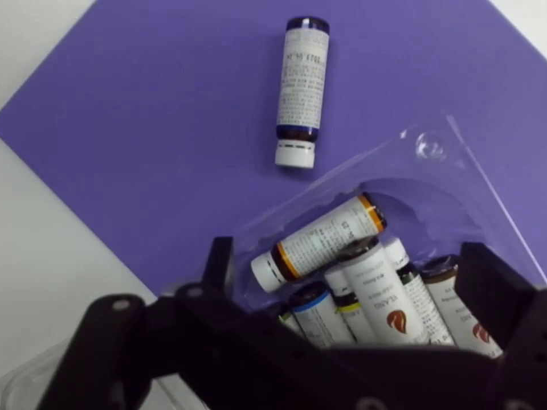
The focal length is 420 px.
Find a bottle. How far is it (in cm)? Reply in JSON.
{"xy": [309, 29], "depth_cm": 22.0}
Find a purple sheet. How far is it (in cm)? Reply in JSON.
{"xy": [137, 120], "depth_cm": 25.5}
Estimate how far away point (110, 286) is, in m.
0.265
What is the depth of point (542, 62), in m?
0.235
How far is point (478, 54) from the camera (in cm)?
23.7
